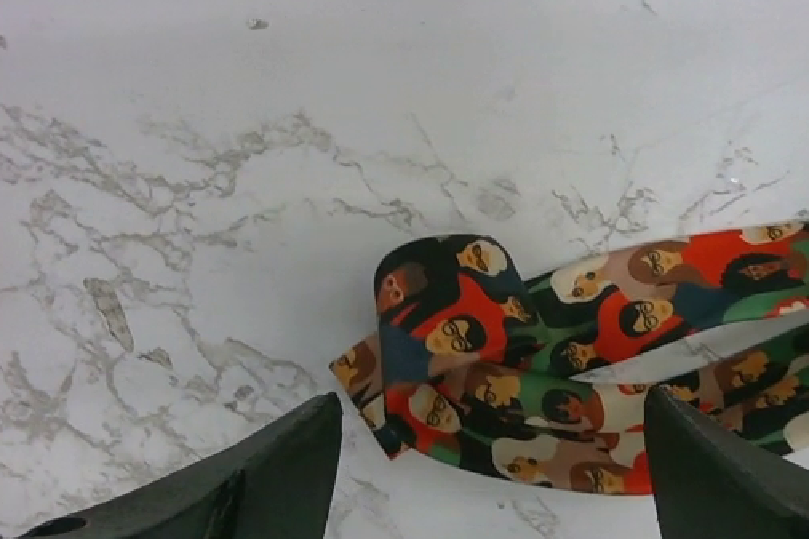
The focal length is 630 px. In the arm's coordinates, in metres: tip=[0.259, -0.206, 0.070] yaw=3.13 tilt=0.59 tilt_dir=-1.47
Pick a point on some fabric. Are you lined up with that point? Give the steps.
Fabric: pixel (430, 357)
Spot straight below the gripper: (504, 347)
Error right in the picture ≈ -0.017 m
Error up in the picture ≈ 0.006 m
Picture right, in the arm's axes = (cos(yaw), sin(yaw)) = (cos(3.13), sin(3.13)) = (-1.000, 0.012)
Picture up, in the arm's axes = (-sin(yaw), cos(yaw)) = (-0.012, -1.000)
Move = error right · picture right + error up · picture up = -0.017 · (-1.000, 0.012) + 0.006 · (-0.012, -1.000) = (0.017, -0.006) m
Target = tip + move = (0.259, -0.206) + (0.017, -0.006) = (0.276, -0.212) m
Length of the move = √(0.017² + (-0.006)²) = 0.018 m
Lined up (within 0.02 m)? 0.018 < 0.02, so yes
